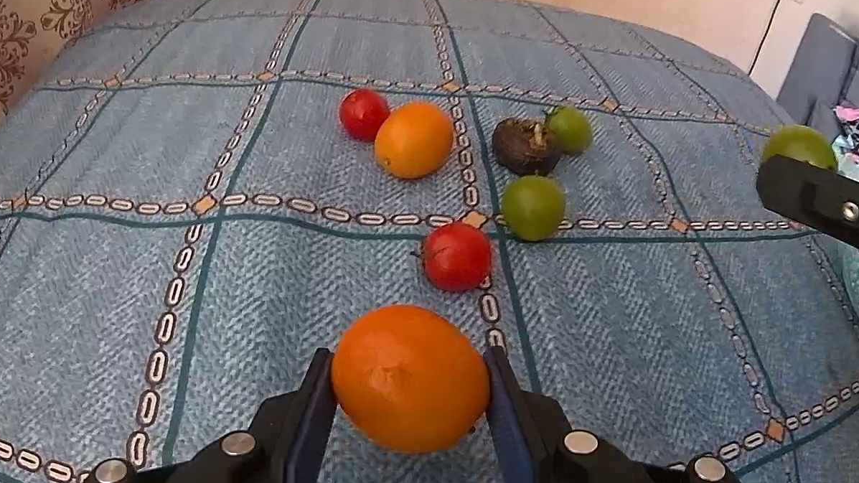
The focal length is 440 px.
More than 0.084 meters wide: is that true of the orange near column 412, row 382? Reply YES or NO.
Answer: NO
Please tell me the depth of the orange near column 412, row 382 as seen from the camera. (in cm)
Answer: I'd say 9.7 centimeters.
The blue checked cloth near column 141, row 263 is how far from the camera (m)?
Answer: Maybe 0.162 meters.
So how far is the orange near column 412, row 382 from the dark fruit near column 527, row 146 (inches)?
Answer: Best guess: 6.3 inches.
